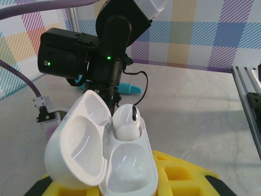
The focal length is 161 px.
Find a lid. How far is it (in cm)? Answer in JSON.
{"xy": [78, 151], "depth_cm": 5.8}
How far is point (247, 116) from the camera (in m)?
0.407
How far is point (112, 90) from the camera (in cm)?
25.4
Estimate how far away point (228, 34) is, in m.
0.599
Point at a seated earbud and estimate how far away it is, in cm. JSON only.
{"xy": [125, 121], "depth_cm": 8.0}
